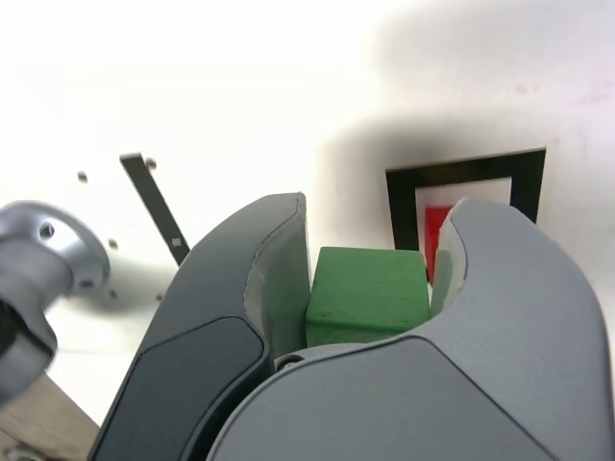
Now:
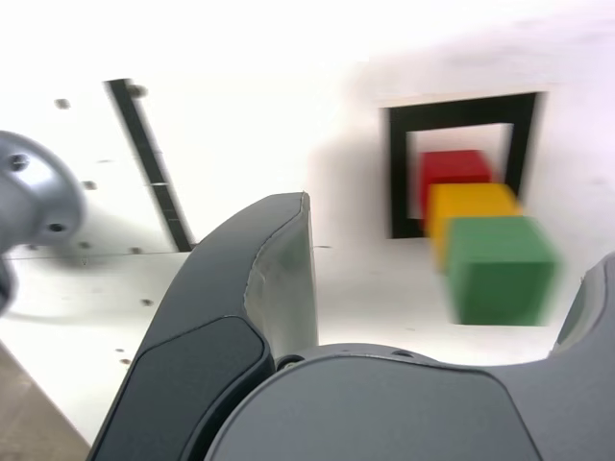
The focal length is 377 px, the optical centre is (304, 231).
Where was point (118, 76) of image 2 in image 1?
[131, 151]
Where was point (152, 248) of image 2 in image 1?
hidden
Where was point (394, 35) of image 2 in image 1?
[392, 105]
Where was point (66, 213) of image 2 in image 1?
[93, 269]
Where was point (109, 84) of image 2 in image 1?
[123, 158]
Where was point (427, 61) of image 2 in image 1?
[426, 127]
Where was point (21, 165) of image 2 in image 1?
[48, 233]
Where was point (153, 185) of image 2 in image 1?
[168, 241]
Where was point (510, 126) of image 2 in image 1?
[514, 181]
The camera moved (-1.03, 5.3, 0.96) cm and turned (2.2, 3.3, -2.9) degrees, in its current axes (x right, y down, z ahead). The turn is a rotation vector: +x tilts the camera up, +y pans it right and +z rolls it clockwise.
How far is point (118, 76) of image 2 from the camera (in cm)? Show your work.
In image 1: (131, 151)
Lens distortion: small
Corrected for the turn = (131, 151) rotated by (-2.2, -3.3, 2.9) degrees = (110, 155)
Shift in y = 155 − 76 = 79 px
Pixels from centre = 155 − 231 = -76 px
Depth = (focal length × move down − pixels from centre × move ahead) / shift = (377 × 5.3 − (-76) × 0.96) / 79 = (1998.1 − (-72.96)) / 79 = 2071.06 / 79 = 26.2 cm
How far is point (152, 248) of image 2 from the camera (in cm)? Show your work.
In image 1: hidden, so can't triangulate
Depth ≈ 34.2 cm
